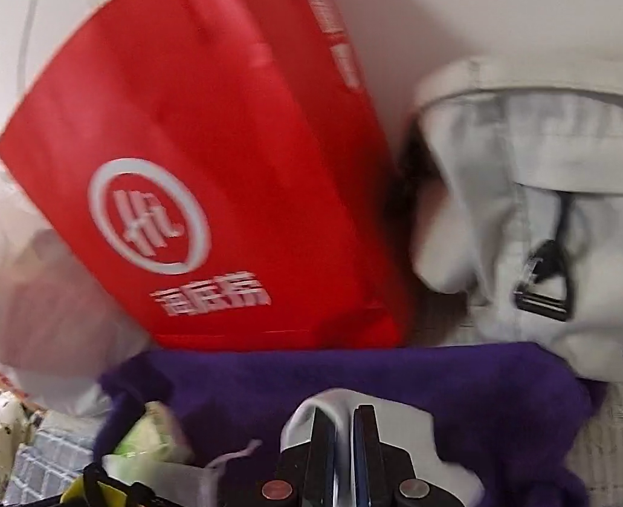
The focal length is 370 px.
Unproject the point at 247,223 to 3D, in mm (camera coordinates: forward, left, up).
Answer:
(189, 33, 16)

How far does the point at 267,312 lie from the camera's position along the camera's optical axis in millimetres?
230

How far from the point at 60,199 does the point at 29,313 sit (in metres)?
0.128

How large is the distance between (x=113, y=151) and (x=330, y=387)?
0.637 feet

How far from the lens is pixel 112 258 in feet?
0.787

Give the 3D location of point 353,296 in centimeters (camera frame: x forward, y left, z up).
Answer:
(20.5, -2.3, -2.4)

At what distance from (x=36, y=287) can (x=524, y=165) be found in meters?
0.374

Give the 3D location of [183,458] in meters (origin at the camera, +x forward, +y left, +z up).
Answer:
(0.224, 0.094, -0.140)

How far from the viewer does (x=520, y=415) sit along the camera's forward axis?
15.2 centimetres

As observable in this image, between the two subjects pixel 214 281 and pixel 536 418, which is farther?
pixel 214 281

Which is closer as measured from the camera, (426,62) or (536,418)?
(536,418)

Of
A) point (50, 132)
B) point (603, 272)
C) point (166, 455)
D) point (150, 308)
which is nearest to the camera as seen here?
point (603, 272)

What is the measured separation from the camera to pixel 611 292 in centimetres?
13.0

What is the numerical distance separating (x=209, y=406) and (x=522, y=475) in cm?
23.2

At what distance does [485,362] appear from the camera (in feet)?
0.586

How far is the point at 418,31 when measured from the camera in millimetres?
210

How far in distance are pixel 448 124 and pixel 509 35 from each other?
0.119 m

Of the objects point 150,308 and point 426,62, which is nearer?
point 426,62

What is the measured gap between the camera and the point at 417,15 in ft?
0.668

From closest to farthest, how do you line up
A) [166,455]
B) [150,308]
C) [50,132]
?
[50,132] < [166,455] < [150,308]

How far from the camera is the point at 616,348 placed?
140mm

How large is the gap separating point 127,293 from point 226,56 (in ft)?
0.667

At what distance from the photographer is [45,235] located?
0.325 meters
